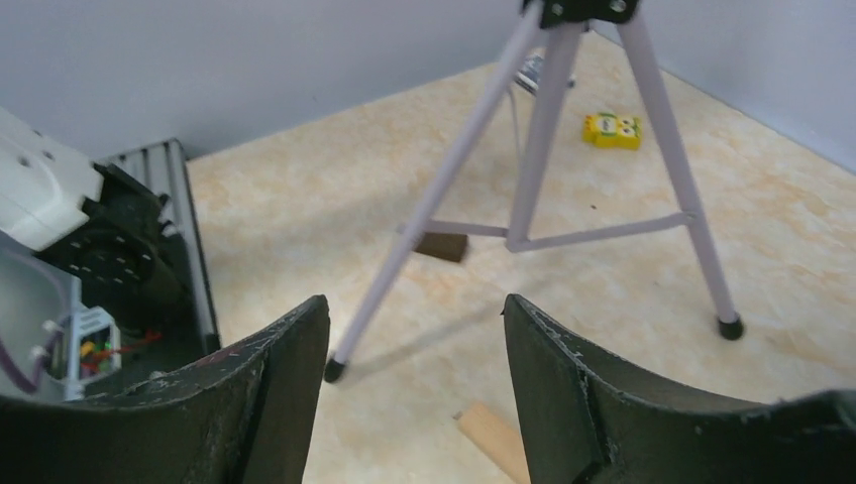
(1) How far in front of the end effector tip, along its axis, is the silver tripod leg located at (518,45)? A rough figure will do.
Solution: ~0.15 metres
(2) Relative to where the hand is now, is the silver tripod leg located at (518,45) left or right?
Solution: Right
